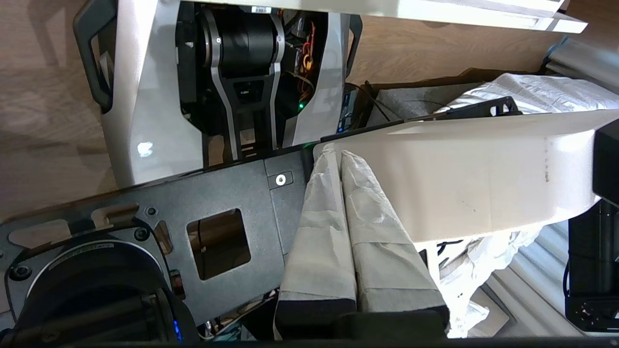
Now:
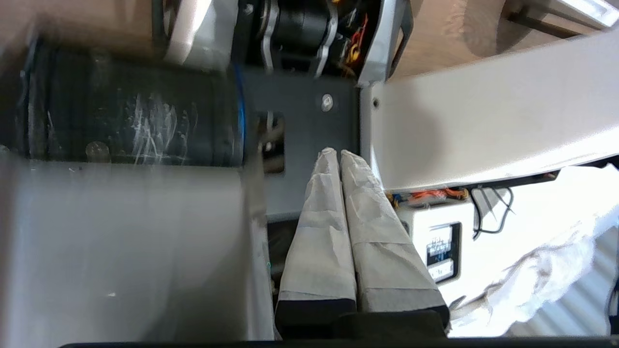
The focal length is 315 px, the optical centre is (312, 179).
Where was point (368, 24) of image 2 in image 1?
[316, 33]
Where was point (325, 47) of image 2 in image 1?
[276, 63]
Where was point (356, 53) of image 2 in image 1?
[308, 62]
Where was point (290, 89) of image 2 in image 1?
[244, 179]
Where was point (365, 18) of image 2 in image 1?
[312, 26]
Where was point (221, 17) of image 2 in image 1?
[162, 60]
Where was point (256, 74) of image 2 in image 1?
[206, 176]
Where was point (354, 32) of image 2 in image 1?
[303, 41]
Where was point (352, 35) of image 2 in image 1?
[302, 45]
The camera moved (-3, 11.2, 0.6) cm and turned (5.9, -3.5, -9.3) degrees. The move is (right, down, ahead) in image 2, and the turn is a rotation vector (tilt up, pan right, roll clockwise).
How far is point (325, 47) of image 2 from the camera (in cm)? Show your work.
In image 1: (276, 63)
Lens distortion: small
Corrected for the turn = (276, 63) rotated by (-5.9, 3.5, 9.3) degrees = (312, 96)
Shift in y = 96 - 47 = 49 px
Pixels from centre = 96 - 179 = -83 px
Depth = (focal length * move down - pixels from centre * move ahead) / shift = (315 * 11.2 - (-83) * 0.6) / 49 = (3528 - (-49.8)) / 49 = 3577.8 / 49 = 73.0 cm
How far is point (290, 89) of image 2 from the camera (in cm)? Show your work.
In image 1: (244, 179)
Lens distortion: small
Corrected for the turn = (244, 179) rotated by (-5.9, 3.5, 9.3) degrees = (262, 202)
Shift in y = 202 - 89 = 113 px
Pixels from centre = 202 - 179 = 23 px
Depth = (focal length * move down - pixels from centre * move ahead) / shift = (315 * 11.2 - 23 * 0.6) / 113 = (3528 - 13.8) / 113 = 3514.2 / 113 = 31.1 cm
